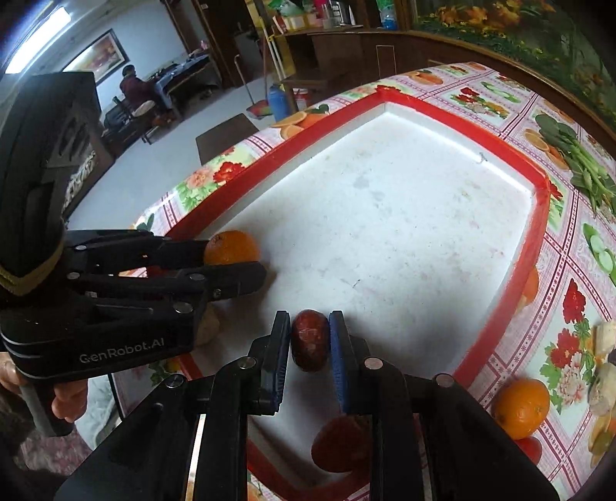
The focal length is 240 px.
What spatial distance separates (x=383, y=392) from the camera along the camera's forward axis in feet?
0.202

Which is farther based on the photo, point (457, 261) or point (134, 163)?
point (134, 163)

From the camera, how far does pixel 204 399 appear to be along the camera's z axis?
0.064m

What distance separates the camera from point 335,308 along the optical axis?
136 millimetres

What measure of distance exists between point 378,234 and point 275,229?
0.075m

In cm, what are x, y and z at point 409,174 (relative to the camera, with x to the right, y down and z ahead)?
(8.6, -6.9, 17.5)

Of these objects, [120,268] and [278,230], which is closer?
[120,268]

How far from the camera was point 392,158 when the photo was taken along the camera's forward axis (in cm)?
18.8

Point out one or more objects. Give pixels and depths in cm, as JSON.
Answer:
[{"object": "dark red jujube", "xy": [309, 339], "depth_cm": 10.7}, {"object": "tangerine", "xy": [231, 246], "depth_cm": 13.7}, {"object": "reddish fruit", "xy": [339, 443], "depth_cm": 7.8}]

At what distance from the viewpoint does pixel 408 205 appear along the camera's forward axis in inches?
6.32

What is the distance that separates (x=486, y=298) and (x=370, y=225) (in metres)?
0.095

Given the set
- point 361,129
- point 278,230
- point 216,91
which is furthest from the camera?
point 216,91

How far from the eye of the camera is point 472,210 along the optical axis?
146 mm

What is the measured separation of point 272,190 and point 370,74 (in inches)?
53.57

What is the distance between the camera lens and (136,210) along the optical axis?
5.621 feet

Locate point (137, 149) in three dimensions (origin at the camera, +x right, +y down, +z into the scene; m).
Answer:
(-2.500, -1.596, 2.584)

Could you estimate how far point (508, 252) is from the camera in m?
0.124

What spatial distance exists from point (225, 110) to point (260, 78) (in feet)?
3.257
